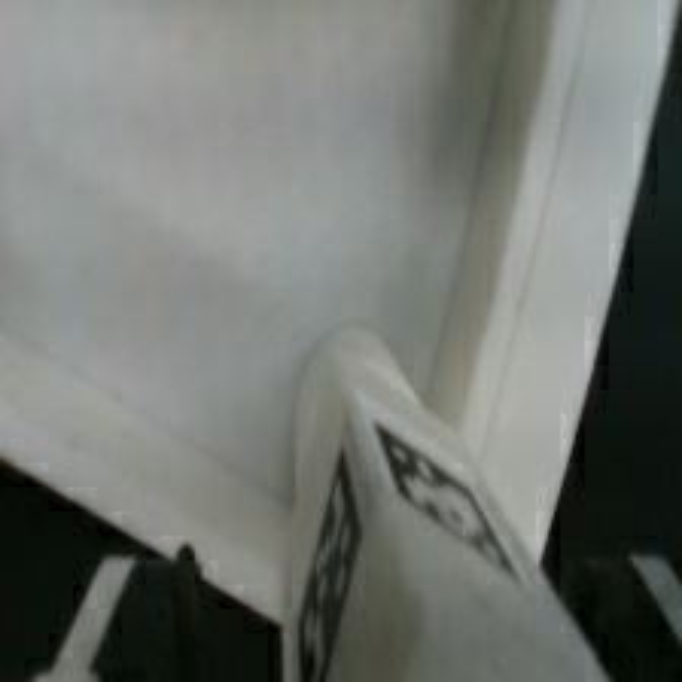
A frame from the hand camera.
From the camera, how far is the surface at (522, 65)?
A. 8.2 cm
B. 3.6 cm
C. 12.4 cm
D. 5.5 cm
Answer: C
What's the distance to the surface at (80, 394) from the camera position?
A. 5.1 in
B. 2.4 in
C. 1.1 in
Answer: A
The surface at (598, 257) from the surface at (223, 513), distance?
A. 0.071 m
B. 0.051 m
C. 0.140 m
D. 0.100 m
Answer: D
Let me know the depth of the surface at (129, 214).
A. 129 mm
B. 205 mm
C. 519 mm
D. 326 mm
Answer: A
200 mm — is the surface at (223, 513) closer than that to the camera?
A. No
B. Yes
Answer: B
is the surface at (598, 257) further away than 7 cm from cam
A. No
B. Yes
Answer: B
